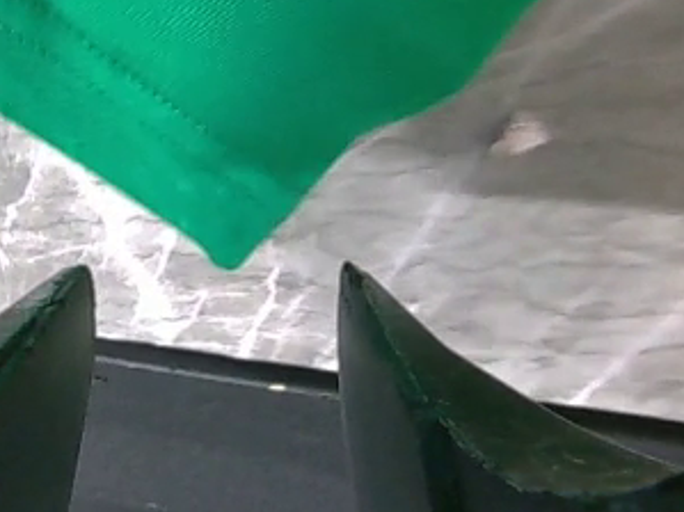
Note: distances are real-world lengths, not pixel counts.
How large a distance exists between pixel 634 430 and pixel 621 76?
0.094 meters

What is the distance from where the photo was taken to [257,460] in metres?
0.241

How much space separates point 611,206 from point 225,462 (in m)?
0.129

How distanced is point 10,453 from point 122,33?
81 mm

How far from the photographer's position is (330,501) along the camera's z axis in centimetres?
24.8

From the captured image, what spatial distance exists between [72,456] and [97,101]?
66 millimetres

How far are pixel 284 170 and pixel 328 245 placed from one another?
0.022 meters

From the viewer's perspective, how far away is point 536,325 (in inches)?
7.48

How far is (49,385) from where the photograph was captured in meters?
0.116

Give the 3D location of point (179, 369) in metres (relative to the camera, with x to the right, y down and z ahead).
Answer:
(-0.040, 0.028, 0.221)

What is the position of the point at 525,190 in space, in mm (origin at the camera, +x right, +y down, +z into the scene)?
(33, -12, 165)

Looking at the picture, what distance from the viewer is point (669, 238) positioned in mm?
168

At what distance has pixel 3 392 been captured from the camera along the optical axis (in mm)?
95

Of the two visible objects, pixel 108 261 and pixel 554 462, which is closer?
pixel 554 462

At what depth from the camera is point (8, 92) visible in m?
0.164

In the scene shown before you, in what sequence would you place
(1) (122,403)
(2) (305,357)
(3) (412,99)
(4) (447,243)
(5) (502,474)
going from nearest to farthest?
(5) (502,474)
(3) (412,99)
(4) (447,243)
(2) (305,357)
(1) (122,403)

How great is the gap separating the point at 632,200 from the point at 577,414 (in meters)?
0.064

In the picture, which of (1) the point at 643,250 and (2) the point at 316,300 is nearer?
(1) the point at 643,250

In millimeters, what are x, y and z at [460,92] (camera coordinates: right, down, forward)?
(20, -28, 153)

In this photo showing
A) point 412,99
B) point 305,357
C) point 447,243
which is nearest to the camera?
point 412,99

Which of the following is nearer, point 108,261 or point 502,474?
point 502,474

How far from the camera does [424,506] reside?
81 millimetres

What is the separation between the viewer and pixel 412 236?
0.178 metres
